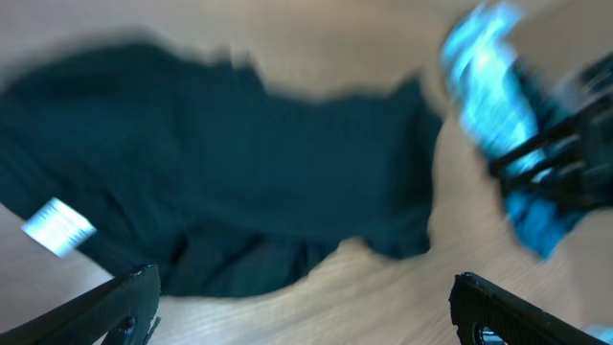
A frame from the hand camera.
To get to the small white tag at column 58, row 228 in this view, which way must the dark fabric at column 224, row 176 slide, left or right?
Answer:
Left
Which vertical direction in the frame gets the small white tag at column 58, row 228 over to the dark fabric at column 224, row 176?
Answer:
Up
Is the small white tag at column 58, row 228 narrower than a width of 0.02 metres? Reply YES or NO.
Answer:
NO
